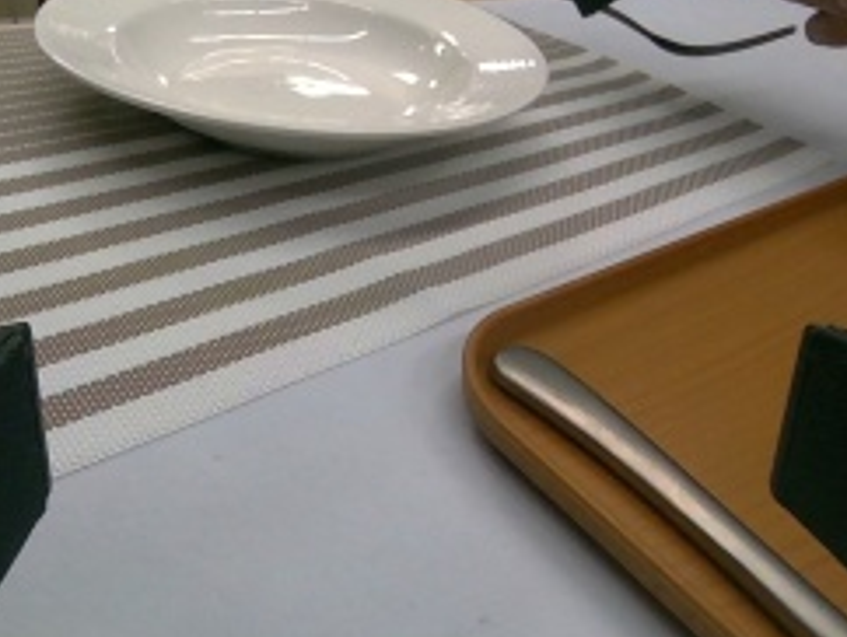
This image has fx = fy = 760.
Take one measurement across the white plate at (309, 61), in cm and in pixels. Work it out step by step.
Real size ≈ 20.1 cm
Edges: (35, 26), (539, 89)
Size in the image = √((539 - 35)² + (89 - 26)²) = 508 px
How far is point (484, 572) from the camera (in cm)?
16.4
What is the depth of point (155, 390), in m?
0.197
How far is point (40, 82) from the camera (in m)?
0.342
